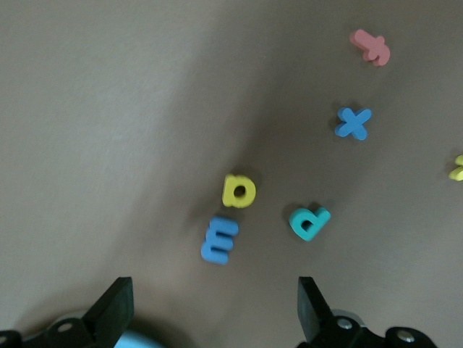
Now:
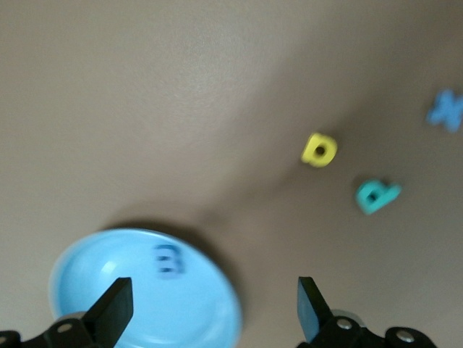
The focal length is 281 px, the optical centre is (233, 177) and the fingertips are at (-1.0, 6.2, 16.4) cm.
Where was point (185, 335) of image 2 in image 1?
out of view
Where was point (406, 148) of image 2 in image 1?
[325, 169]
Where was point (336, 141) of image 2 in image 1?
[253, 179]
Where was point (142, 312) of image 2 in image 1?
out of view
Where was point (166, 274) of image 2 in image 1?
out of view
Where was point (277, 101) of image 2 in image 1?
[180, 150]
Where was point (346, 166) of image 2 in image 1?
[271, 199]
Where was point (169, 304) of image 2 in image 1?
out of view
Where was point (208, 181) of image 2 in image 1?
[127, 251]
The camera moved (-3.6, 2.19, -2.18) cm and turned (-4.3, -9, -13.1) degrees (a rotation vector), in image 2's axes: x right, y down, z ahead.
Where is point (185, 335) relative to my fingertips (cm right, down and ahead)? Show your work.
Same point in image 1: out of view, so can't triangulate
Depth by eye ≈ 31.6 cm
Right of the camera ≈ -5.5 cm
Down from the camera ≈ 17.9 cm
Offset = (right, down, depth) - fingertips = (-5.5, 17.9, 31.6) - (-1.0, 6.2, 16.4) = (-4.5, 11.7, 15.2) cm
If I closed now, would that point be between the fingertips? no
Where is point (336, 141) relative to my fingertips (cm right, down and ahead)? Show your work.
Same point in image 1: (253, 179)
Lens distortion: small
With the camera's turn undone = (253, 179) rotated by (4.3, 9, 13.1) degrees = (299, 168)
Parallax in x = 299 - 336 = -37 px
Pixels from centre = 299 - 233 = 66 px
Depth = (focal length × move right - pixels from centre × move ahead) / parallax = (281 × (-3.6) - 66 × (-2.18)) / (-37) = (-1011.6 - (-143.88)) / (-37) = -867.72 / (-37) = 23.5 cm
Right of the camera = (x - centre x) × depth / focal length = (336 - 233) × 23.5 / 281 = 8.6 cm
Down from the camera = (y - centre y) × depth / focal length = (141 - 177) × 23.5 / 281 = -3.0 cm
Offset = (right, down, depth) - fingertips = (8.6, -3.0, 23.5) - (-1.0, 6.2, 16.4) = (9.6, -9.2, 7.1) cm
If I closed now, would that point be between the fingertips? no
